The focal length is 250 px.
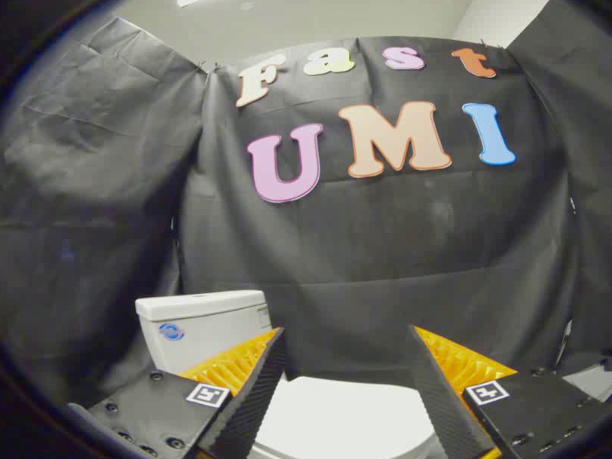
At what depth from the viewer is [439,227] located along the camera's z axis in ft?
2.22

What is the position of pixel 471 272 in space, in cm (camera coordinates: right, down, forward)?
(51.0, 15.4, 63.5)

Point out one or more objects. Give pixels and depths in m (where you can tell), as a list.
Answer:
- wall (390, 257): 0.716 m
- tank (202, 325): 0.465 m
- pale ceiling (353, 0)
- toilet lid (338, 426)

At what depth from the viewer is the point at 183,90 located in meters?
0.87

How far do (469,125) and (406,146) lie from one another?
0.28 m

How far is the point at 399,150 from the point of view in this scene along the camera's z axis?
0.72m

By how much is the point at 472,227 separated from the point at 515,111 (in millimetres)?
629

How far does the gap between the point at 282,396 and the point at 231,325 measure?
0.752 ft

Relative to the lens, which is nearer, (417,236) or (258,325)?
(258,325)

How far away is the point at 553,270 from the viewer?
1.609 feet

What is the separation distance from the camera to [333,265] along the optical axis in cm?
76.1

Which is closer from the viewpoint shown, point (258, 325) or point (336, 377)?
point (258, 325)

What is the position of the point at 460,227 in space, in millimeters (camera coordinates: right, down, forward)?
(471, -9, 656)

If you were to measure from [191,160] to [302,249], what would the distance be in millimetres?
635

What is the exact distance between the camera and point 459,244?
657mm

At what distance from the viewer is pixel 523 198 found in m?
0.59

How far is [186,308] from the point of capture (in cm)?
44.7

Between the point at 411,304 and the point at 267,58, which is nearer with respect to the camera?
the point at 411,304
